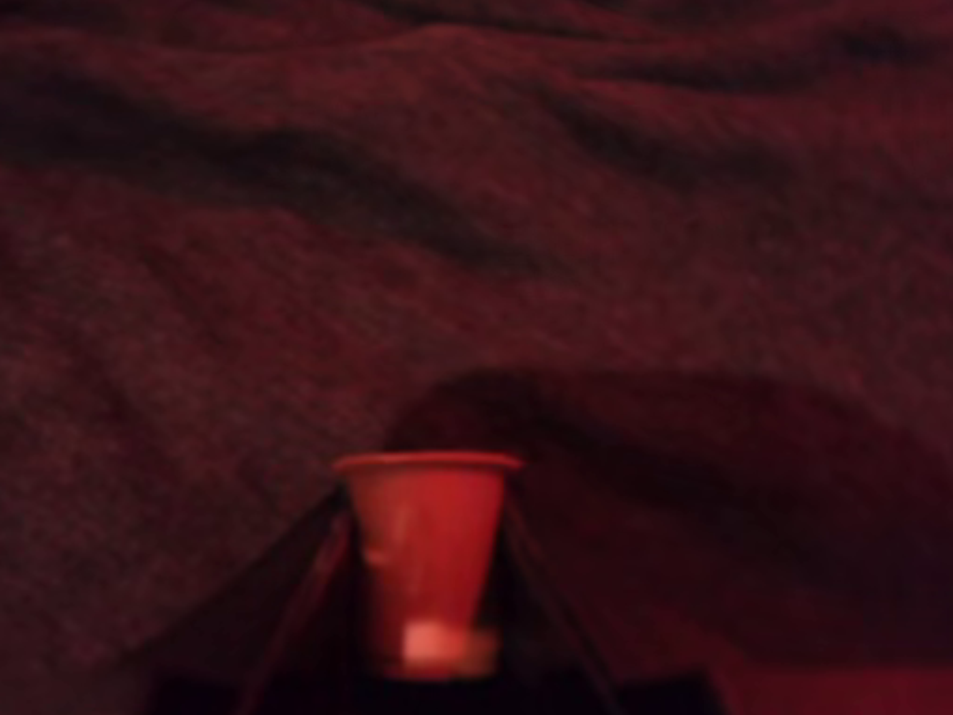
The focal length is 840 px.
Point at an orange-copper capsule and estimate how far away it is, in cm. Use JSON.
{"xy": [422, 556], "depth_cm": 10.8}
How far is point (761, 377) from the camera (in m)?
0.153
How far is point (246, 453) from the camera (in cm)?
13.6
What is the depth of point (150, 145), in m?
0.168
